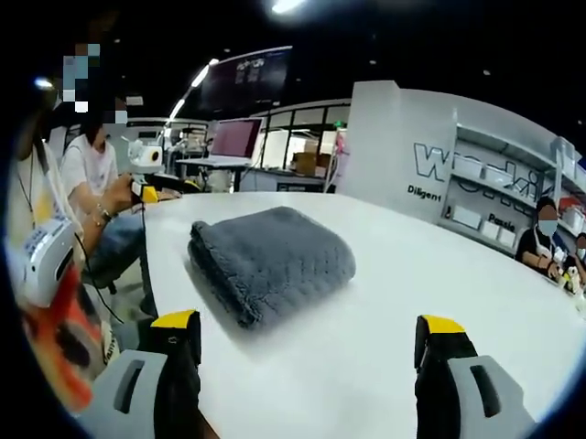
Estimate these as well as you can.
Please report the distance between the lens and the grey towel near x=272, y=260. I need it in cm.
I'd estimate 18.7 cm.

Give me the depth of pixel x=240, y=273. I need it in cm.
16.5 cm or so.

I want to know how far pixel x=361, y=388 is from the camera. I need it in cm.
Maybe 11.4 cm.

Which object lies further away from the lens, pixel x=306, y=102 or pixel x=255, y=82?
Probably pixel x=306, y=102.

What is the distance between the camera and pixel x=305, y=381? I need it in cm.
Roughly 11.9 cm from the viewpoint.

How far back from the lens is pixel x=229, y=329? I need it in cm.
Depth: 15.7 cm.

Give me the range from the camera to pixel x=306, y=248. I need it in cm.
It's 21.9 cm away.

